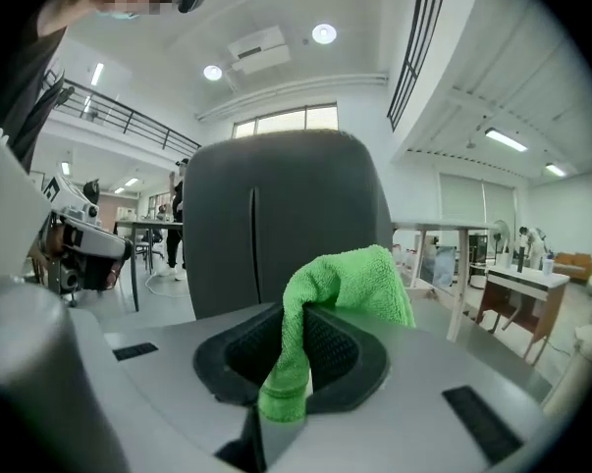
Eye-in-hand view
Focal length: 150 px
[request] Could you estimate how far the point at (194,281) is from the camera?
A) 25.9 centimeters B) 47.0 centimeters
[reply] A)
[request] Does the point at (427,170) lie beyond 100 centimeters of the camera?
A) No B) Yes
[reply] B)
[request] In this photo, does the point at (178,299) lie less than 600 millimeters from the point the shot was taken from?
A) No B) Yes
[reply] A)
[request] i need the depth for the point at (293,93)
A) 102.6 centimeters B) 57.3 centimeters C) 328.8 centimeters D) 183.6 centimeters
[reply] C)
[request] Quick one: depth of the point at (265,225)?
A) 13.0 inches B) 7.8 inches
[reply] B)
